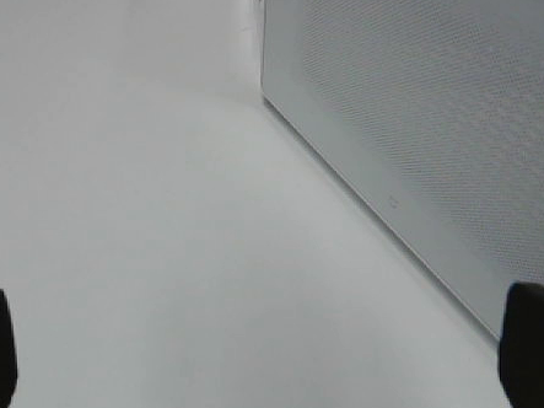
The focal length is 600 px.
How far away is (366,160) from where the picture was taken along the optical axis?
426 mm

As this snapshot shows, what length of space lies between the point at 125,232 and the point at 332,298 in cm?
15.3

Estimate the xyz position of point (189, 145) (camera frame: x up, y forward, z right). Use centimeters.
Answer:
(4.7, 48.9, -6.7)

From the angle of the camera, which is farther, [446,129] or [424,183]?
[424,183]

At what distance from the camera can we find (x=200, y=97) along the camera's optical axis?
20.69 inches

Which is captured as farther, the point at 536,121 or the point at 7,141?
the point at 7,141

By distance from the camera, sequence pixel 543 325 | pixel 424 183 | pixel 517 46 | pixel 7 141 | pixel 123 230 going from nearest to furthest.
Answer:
1. pixel 543 325
2. pixel 517 46
3. pixel 424 183
4. pixel 123 230
5. pixel 7 141

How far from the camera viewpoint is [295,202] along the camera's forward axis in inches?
17.85

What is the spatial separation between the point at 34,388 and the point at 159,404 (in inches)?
2.90

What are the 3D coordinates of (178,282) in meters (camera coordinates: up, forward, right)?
(-0.052, 0.409, -0.063)

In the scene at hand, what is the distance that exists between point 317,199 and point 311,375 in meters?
0.136

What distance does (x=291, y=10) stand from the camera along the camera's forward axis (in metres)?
0.429

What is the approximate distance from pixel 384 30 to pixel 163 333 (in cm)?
22.9

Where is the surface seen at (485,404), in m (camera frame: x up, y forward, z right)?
(-0.115, 0.361, 0.123)

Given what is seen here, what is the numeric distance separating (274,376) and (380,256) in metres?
0.114

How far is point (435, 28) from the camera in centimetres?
31.8

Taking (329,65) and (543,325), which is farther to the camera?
(329,65)

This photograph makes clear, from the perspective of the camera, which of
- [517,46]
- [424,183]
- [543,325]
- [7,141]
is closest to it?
[543,325]

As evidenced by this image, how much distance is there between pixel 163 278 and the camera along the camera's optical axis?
1.344 ft

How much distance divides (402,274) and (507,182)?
118 mm

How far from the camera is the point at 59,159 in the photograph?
477mm

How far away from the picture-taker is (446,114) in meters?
0.338

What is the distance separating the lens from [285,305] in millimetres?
399
